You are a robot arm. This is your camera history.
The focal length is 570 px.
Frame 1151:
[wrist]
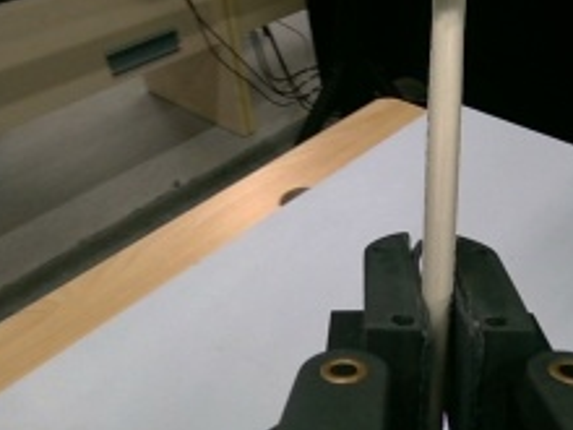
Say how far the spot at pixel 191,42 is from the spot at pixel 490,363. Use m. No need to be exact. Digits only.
1.7
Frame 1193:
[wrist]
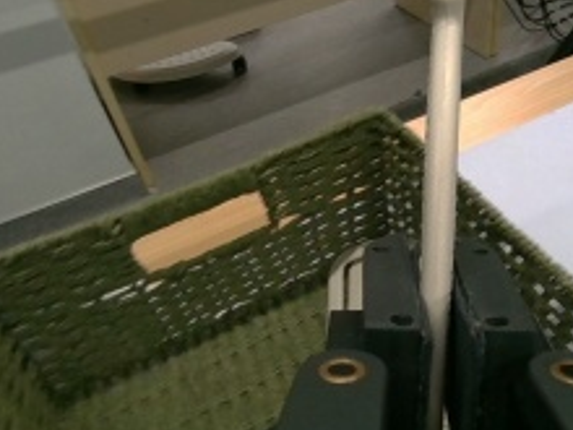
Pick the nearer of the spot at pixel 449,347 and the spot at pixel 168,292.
spot at pixel 449,347
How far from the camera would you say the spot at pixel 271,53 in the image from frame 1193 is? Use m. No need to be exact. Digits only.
2.1
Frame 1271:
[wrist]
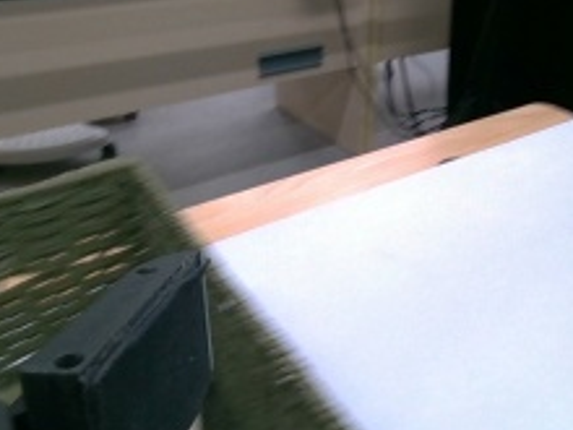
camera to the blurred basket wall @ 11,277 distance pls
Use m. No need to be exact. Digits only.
0.3
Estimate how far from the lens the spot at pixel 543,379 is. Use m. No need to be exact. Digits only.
0.3
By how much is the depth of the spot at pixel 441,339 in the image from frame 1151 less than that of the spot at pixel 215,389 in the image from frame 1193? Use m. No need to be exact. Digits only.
0.3
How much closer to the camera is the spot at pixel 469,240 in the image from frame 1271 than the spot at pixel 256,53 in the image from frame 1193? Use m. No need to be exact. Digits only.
1.6
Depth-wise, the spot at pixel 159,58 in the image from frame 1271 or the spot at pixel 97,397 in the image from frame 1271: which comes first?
spot at pixel 97,397 in the image from frame 1271
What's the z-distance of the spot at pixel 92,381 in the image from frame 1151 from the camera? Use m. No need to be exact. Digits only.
0.4
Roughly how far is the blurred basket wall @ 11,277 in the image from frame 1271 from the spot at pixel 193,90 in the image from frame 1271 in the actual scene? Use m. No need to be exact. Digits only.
1.3
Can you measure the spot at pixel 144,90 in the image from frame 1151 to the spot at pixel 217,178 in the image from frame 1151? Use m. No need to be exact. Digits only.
0.7
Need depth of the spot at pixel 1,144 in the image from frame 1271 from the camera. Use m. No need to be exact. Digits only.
1.8
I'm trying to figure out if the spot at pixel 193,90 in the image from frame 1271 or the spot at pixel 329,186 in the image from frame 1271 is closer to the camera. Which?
spot at pixel 329,186 in the image from frame 1271
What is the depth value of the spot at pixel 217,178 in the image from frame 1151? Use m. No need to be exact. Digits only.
1.7
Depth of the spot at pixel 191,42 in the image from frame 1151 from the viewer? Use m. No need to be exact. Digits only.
1.7
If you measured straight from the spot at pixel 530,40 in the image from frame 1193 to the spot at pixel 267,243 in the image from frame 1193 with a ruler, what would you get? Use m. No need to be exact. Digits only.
1.8
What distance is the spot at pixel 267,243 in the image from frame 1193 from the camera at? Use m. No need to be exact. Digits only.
0.4
